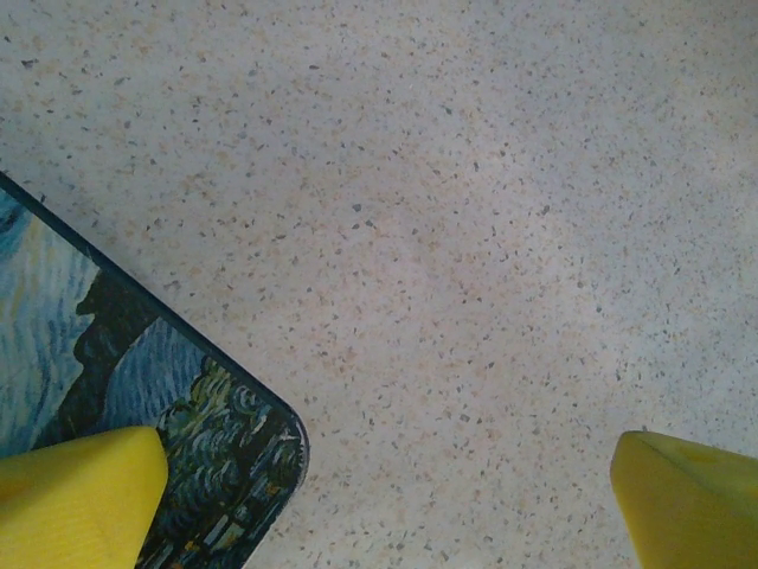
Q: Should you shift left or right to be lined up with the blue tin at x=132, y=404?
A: left
